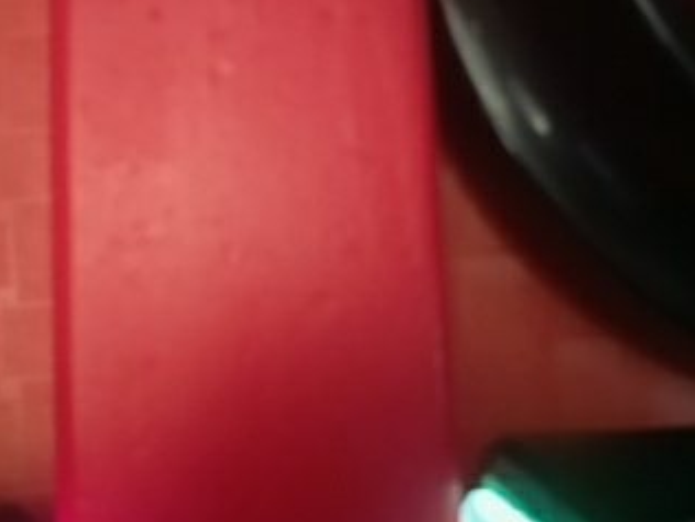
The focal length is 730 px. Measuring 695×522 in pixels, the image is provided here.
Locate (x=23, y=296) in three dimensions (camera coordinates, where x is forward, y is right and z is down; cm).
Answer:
(6.2, -2.9, 0.3)

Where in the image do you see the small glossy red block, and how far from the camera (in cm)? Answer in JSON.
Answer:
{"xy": [251, 192], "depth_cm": 5.3}

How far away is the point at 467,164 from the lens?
0.069 metres

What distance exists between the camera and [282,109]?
5.4 cm

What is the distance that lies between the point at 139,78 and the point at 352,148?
0.017m

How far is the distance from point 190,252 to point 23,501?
2.8 cm

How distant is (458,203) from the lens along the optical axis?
0.224ft

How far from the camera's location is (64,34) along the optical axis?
5.3 centimetres

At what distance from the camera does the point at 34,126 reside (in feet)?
0.209

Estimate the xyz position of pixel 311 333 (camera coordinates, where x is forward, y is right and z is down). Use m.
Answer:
(0.053, -0.003, 0.005)

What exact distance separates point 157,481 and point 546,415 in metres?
0.036

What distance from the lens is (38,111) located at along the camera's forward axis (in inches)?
2.51

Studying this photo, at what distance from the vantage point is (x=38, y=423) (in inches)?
2.37

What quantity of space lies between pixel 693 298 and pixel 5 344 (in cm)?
5.8

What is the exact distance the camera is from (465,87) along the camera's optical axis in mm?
69
